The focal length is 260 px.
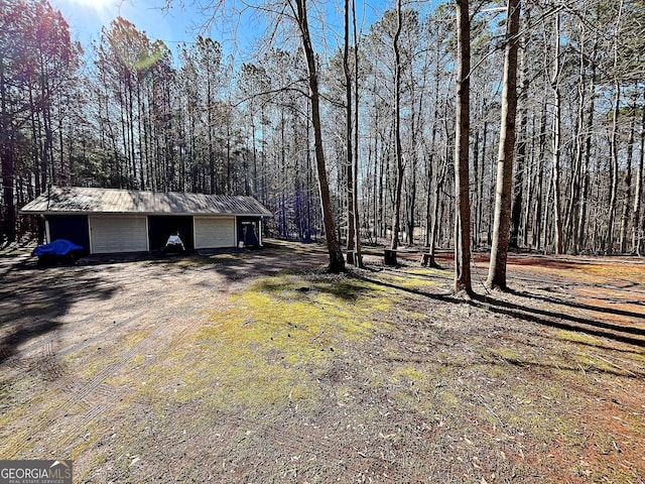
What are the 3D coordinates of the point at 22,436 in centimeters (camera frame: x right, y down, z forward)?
(-225, 146, 194)

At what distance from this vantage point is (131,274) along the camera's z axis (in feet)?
26.1

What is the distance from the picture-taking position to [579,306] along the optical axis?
176 inches

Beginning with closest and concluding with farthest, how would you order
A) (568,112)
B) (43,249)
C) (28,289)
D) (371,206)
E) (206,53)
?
(28,289) < (43,249) < (568,112) < (206,53) < (371,206)

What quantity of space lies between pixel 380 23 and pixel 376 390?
14.3m

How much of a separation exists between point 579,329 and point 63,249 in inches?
607

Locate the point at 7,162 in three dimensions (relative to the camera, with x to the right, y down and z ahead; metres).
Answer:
(-16.20, -4.07, 13.26)

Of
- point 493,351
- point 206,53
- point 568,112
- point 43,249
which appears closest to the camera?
point 493,351

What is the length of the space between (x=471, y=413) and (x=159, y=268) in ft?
32.0

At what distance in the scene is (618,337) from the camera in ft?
10.9

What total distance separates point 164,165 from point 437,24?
21.5 meters

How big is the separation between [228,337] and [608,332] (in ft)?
16.9

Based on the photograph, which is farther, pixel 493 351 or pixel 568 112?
pixel 568 112

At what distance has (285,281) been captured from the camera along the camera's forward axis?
683cm

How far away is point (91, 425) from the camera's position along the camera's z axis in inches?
80.3

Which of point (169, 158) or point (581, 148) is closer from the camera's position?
point (581, 148)

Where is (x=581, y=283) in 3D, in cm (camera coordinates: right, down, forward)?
(600, 97, 598)

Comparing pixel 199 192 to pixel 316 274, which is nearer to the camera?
pixel 316 274

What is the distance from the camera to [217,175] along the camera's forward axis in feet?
75.9

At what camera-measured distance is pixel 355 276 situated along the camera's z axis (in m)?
7.33

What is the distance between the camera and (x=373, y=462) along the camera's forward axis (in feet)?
5.58

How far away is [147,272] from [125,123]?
16.9 m

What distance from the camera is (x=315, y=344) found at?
11.0ft
